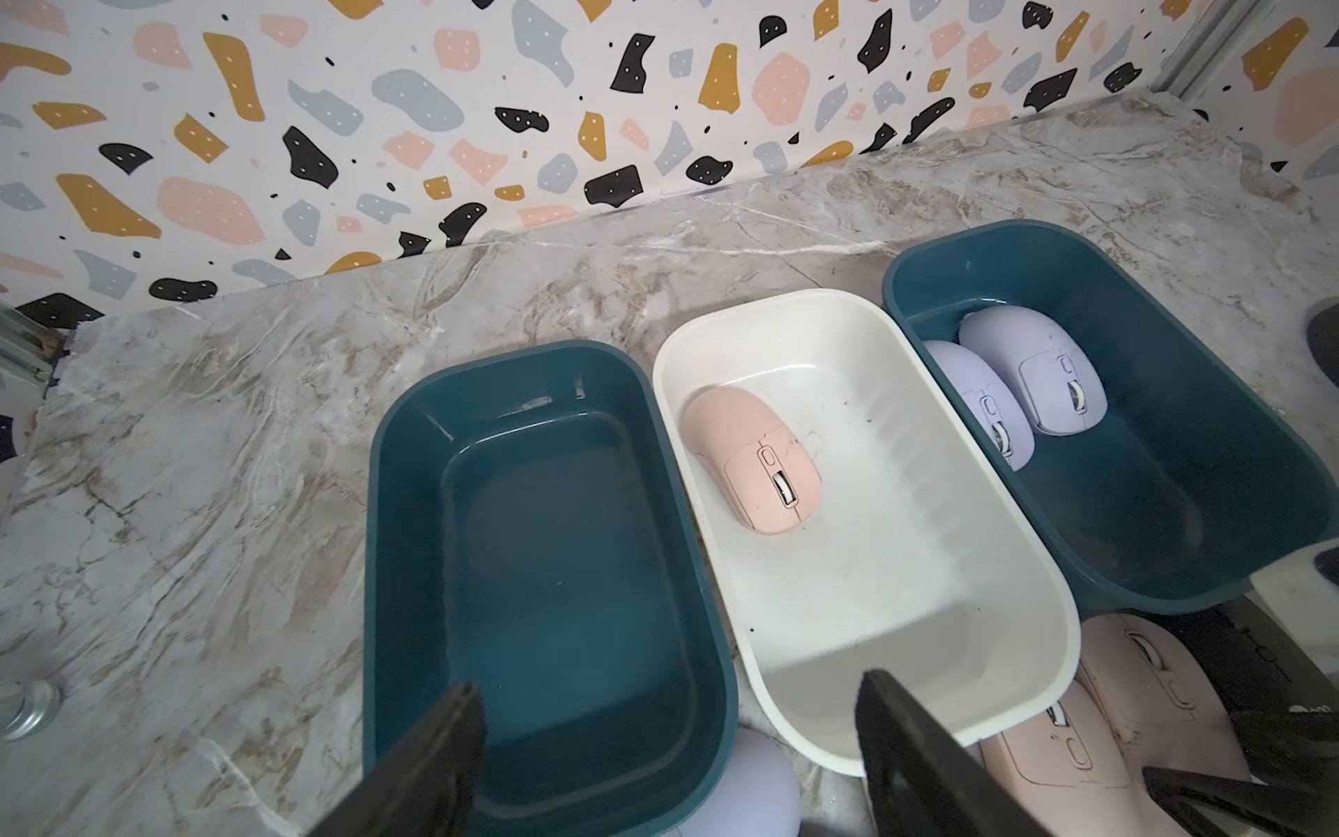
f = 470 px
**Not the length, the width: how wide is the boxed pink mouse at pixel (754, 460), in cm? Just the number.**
5.8

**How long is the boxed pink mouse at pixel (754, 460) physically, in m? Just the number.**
0.106

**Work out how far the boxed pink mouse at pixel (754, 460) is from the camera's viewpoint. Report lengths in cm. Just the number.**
29.0

